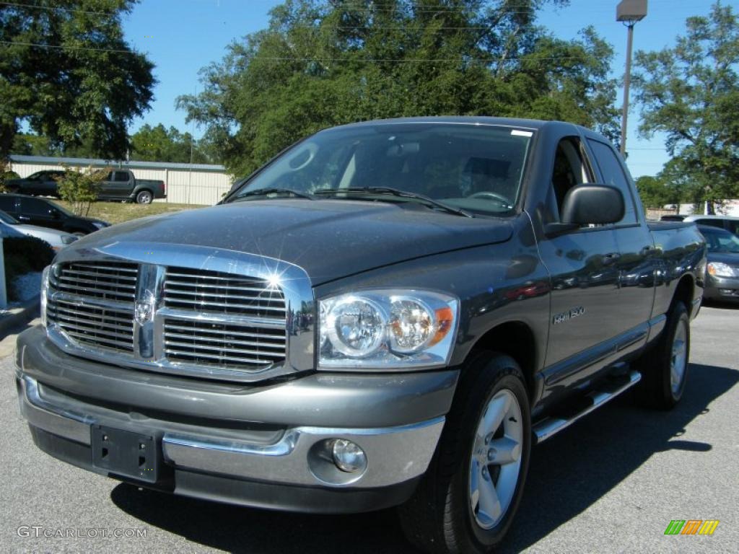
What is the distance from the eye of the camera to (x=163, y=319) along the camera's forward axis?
9.30ft

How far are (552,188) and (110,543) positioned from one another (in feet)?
8.98

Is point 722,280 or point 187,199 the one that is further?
point 187,199

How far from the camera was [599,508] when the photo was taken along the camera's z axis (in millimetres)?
3889

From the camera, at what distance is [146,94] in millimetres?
33719

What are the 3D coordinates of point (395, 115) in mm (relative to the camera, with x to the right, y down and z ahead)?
(974, -6162, 29062)

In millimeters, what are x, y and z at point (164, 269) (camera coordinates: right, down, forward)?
(-765, -28, 2846)

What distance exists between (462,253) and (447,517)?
3.43 feet

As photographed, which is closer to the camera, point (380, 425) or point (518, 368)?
point (380, 425)

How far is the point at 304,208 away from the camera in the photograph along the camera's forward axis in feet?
11.5

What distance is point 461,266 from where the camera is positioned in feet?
10.0

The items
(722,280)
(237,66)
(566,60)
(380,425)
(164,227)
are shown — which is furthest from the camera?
(237,66)

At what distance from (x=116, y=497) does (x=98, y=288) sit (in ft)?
4.08

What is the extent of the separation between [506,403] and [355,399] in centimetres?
94

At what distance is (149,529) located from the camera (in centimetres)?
341

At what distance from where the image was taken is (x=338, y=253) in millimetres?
2863

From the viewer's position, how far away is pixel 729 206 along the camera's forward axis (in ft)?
153

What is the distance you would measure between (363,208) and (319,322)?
3.37 feet

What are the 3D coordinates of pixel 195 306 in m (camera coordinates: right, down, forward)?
(-0.63, 0.11, 2.79)

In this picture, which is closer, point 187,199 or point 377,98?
point 377,98

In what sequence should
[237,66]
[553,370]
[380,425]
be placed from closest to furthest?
1. [380,425]
2. [553,370]
3. [237,66]

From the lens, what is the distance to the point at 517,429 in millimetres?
3396

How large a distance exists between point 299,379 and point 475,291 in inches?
31.1
